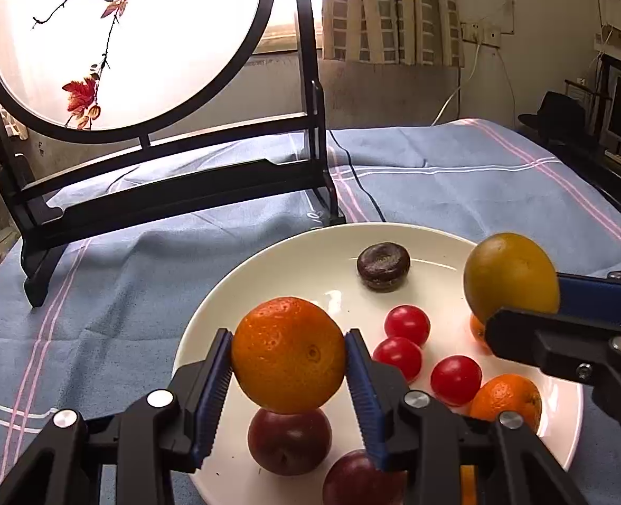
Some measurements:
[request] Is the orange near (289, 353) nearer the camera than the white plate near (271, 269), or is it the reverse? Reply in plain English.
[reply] Of the white plate near (271, 269) and the orange near (289, 353), the one nearer the lens is the orange.
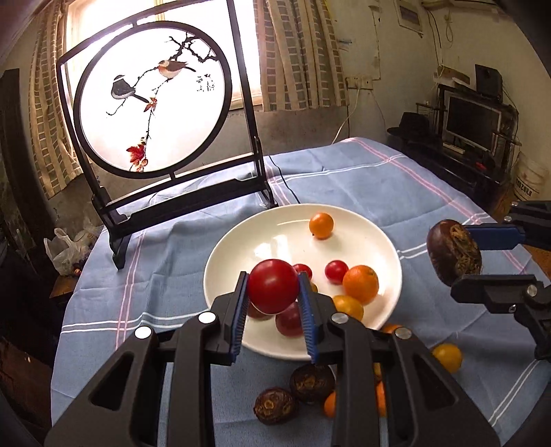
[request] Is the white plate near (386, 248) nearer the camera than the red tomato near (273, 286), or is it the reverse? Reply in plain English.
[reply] Of the red tomato near (273, 286) and the white plate near (386, 248), the one nearer the lens is the red tomato.
